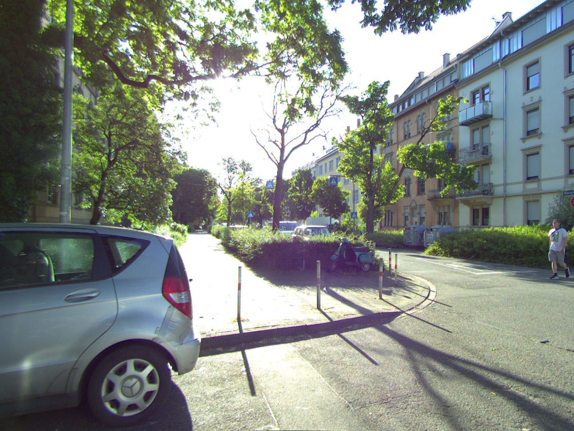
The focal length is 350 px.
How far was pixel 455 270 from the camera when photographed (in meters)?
12.2

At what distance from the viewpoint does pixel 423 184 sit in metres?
39.0

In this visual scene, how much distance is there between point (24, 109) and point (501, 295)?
11437mm

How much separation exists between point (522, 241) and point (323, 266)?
9.41 metres

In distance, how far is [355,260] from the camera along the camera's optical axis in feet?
37.3

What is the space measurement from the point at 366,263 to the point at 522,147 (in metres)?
22.6

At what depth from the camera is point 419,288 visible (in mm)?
8837

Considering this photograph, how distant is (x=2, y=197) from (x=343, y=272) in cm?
899

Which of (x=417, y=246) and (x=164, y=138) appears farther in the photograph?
(x=417, y=246)

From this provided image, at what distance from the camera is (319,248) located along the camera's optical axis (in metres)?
11.6

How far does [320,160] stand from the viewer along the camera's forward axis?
7297cm

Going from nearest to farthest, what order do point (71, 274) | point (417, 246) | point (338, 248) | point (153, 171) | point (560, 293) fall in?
point (71, 274)
point (560, 293)
point (338, 248)
point (153, 171)
point (417, 246)

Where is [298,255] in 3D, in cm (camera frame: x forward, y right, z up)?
(1145, 37, -124)

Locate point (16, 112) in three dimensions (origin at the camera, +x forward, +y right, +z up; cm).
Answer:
(802, -601, 221)

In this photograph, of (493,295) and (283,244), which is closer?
(493,295)

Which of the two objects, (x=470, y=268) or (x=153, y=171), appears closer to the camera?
(x=470, y=268)

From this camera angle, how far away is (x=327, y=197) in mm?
39133

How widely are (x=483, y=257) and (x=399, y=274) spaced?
7989 mm

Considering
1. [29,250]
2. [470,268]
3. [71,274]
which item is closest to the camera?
[29,250]

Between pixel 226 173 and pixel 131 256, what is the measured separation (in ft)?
129

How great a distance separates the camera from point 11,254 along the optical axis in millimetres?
2902

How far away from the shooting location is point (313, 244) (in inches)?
455

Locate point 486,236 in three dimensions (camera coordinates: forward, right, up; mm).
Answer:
(16857, 9660, -973)
